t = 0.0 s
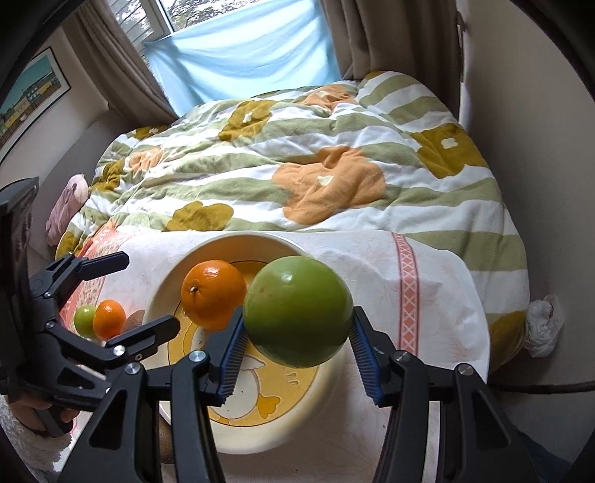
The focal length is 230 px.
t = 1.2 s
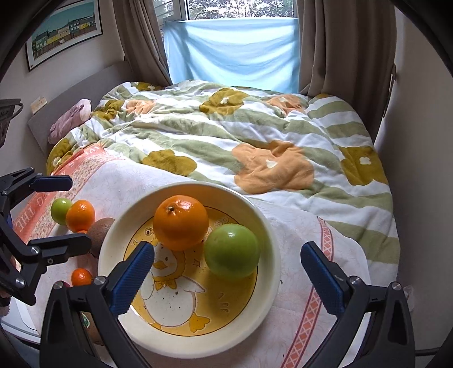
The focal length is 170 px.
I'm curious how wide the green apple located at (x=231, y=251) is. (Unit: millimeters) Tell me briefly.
Maybe 51 millimeters.

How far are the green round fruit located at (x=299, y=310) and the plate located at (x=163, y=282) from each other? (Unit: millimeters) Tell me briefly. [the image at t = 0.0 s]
Close to 189 millimeters.

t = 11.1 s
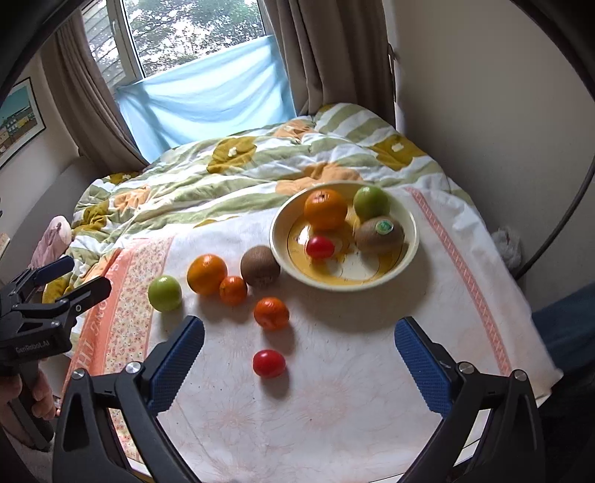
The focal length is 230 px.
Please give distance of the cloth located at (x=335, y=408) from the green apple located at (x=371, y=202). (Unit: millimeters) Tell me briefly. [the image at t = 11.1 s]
About 253 millimeters.

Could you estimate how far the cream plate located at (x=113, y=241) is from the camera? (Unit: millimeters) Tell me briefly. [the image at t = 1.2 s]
175 millimeters.

